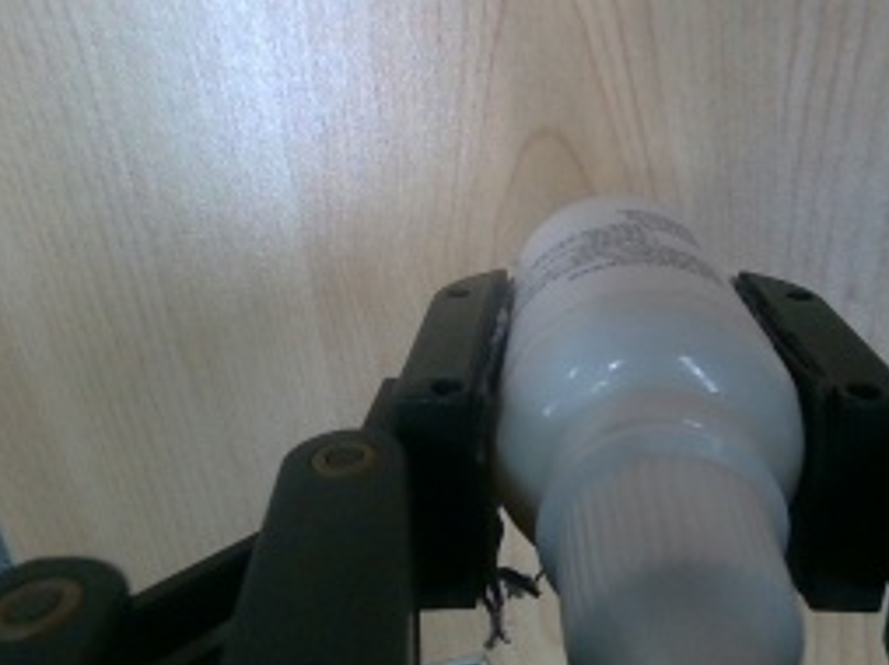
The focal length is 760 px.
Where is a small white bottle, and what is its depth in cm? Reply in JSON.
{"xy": [652, 425], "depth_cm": 6.9}
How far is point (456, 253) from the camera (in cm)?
14.7
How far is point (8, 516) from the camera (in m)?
0.166
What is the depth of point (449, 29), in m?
0.130
